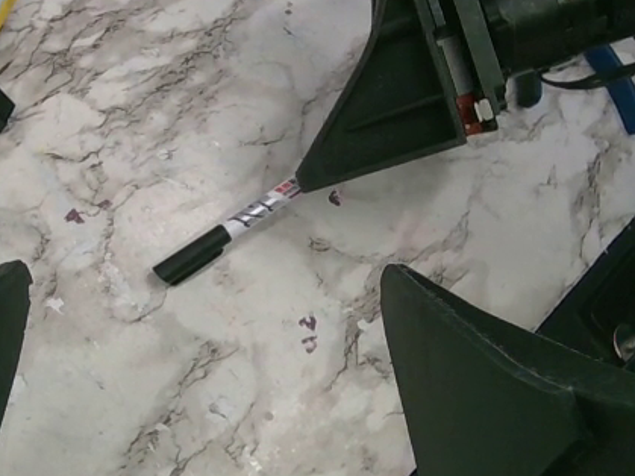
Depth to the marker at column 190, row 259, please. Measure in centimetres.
approx. 29.9 centimetres
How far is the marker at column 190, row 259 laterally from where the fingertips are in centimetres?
1.4 centimetres to the left
